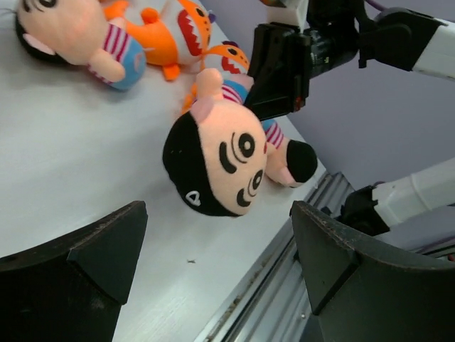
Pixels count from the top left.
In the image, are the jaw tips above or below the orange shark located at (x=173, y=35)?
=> below
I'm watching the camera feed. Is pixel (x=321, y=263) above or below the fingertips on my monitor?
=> below
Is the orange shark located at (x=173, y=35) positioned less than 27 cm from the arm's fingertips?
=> no
